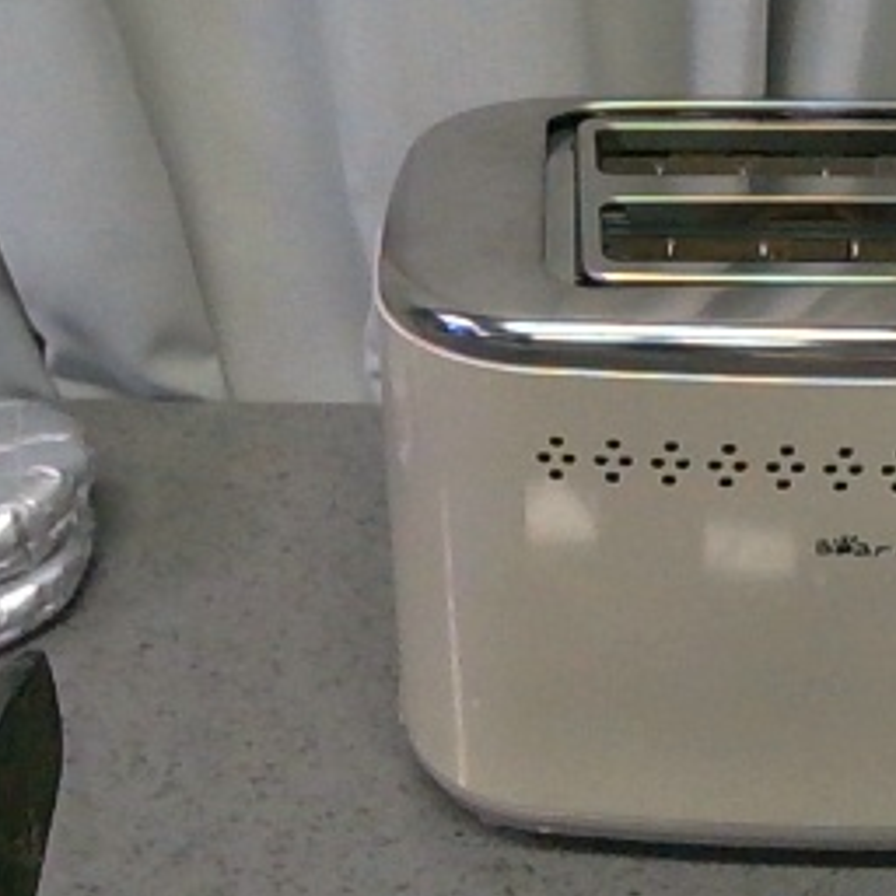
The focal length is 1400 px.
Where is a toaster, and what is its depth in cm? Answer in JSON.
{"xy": [866, 456], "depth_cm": 32.7}
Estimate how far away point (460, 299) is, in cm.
33.4
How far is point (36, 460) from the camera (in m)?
0.507
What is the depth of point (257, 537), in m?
0.546
